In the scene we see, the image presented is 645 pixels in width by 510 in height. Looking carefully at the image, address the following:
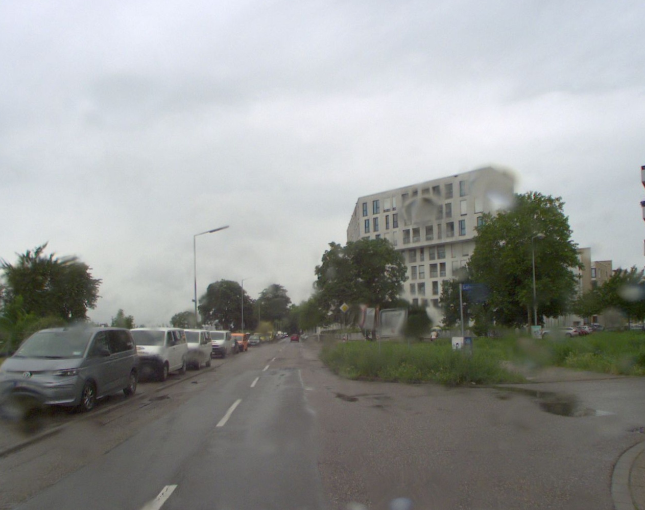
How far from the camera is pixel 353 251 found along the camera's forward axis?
5614 centimetres

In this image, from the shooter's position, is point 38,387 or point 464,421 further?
point 38,387

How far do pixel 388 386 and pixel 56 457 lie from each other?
907 centimetres

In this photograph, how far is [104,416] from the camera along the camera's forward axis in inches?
388

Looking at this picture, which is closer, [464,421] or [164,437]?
[164,437]

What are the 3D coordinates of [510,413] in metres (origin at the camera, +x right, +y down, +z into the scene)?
(3.36, 2.81, 8.81)

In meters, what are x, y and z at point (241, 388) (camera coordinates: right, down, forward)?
(-2.33, 3.76, 13.70)

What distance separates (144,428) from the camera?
839cm

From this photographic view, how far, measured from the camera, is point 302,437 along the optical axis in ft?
22.7

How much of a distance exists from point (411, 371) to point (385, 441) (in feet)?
28.8

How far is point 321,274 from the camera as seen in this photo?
58175 millimetres

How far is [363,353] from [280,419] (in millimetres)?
8802

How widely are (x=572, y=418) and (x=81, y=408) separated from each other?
953 cm

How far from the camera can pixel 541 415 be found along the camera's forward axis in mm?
8452

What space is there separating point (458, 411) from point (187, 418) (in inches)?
200

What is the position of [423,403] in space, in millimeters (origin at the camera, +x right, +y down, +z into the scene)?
(2085, 3049, 10117)

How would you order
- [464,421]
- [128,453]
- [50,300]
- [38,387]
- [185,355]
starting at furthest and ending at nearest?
[50,300] > [185,355] > [38,387] > [464,421] > [128,453]

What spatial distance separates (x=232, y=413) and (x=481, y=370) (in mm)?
8144

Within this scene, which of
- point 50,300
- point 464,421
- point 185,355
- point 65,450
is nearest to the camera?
point 65,450

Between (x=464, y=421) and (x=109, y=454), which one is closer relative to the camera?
(x=109, y=454)

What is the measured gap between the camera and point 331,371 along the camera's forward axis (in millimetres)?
20237

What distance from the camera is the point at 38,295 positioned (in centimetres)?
5174

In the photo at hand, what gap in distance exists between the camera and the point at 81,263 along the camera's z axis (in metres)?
56.7
